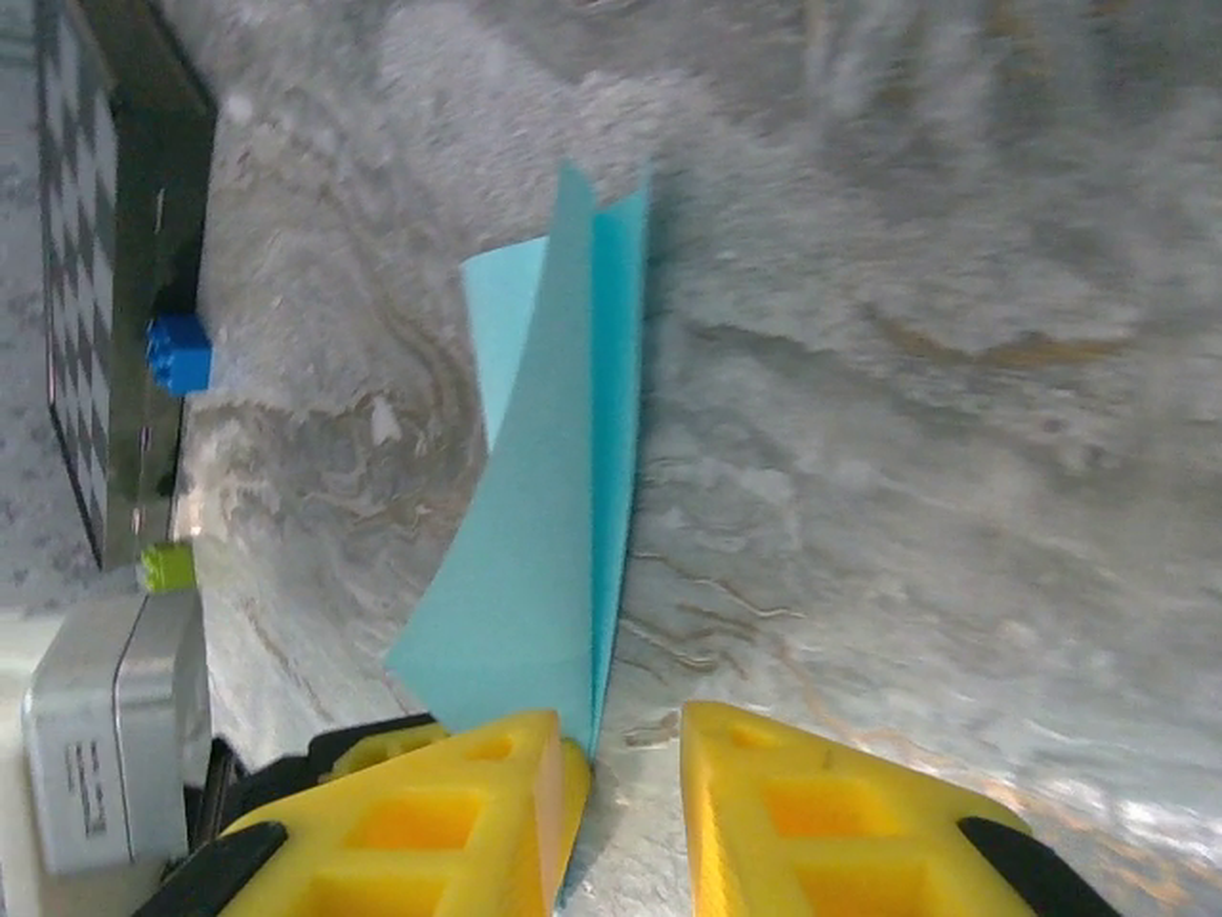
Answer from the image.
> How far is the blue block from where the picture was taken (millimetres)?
Approx. 397 mm
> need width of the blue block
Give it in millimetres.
Approx. 32 mm
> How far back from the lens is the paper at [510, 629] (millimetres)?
Approx. 180 mm
